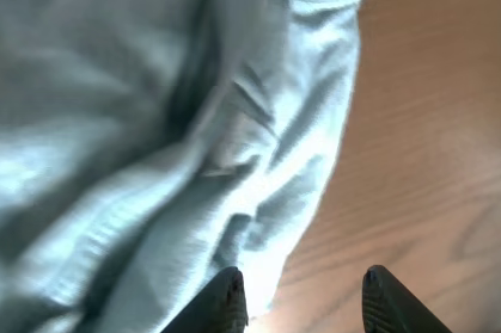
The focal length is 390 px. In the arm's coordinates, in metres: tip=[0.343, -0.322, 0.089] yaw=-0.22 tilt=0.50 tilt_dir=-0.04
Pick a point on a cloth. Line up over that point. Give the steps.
Cloth: pixel (138, 78)
Where the gripper would land: (212, 168)
Gap right in the picture ≈ -0.023 m
Gap up in the picture ≈ 0.037 m
Picture right, in the arm's axes = (cos(yaw), sin(yaw)) = (cos(-0.22), sin(-0.22)) = (0.976, -0.218)
Picture up, in the arm's axes = (-sin(yaw), cos(yaw)) = (0.218, 0.976)
Move = gap right × picture right + gap up × picture up = -0.023 × (0.976, -0.218) + 0.037 × (0.218, 0.976) = (-0.014, 0.041) m
New position = tip + move = (0.343, -0.322) + (-0.014, 0.041) = (0.329, -0.281) m
Length of the move = √((-0.014)² + 0.041²) = 0.043 m
Lined up already (within 0.02 m)? 0.043 ≥ 0.02, so no
